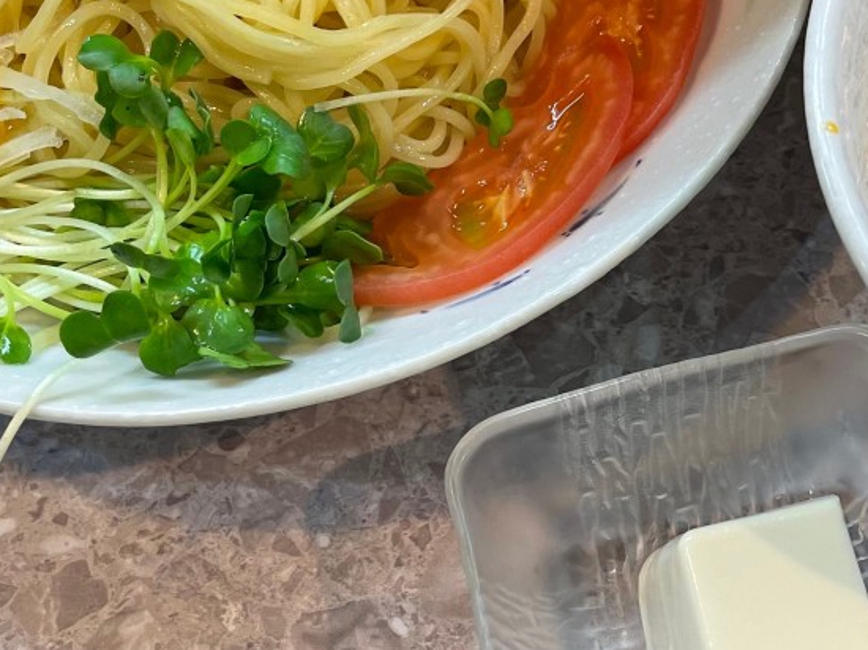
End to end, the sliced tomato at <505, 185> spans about 7 cm.
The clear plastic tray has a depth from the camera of 41 cm.
